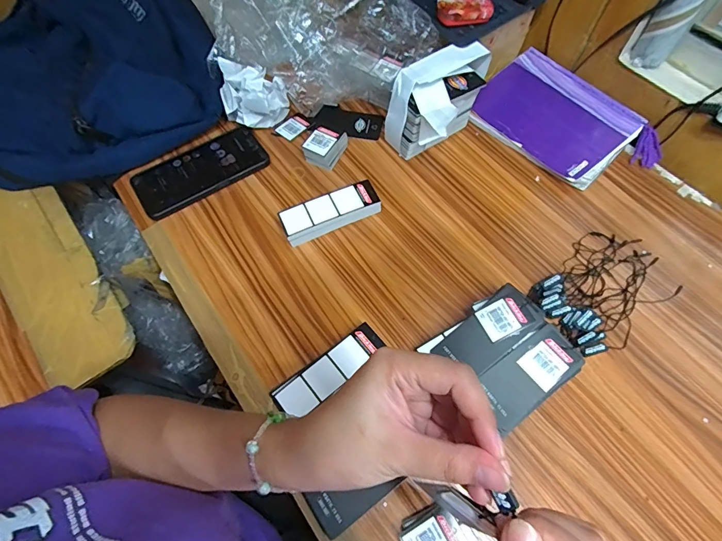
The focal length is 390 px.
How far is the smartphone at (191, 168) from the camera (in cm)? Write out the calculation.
Opposite edges: (138, 201), (259, 143)
True size parallel to the image plane ≈ 18.0 cm
Size in the image = sqrt((259 - 138)^2 + (201 - 143)^2) = 134 px
Depth = focal length * true size / size in the image = 390 * 18.0 / 134 = 52.4 cm
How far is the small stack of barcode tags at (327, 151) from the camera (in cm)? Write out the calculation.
Opposite edges: (345, 132), (322, 168)
True size parallel to the image plane ≈ 5.8 cm
Size in the image = sqrt((345 - 322)^2 + (168 - 132)^2) = 43 px
Depth = focal length * true size / size in the image = 390 * 5.8 / 43 = 52.6 cm
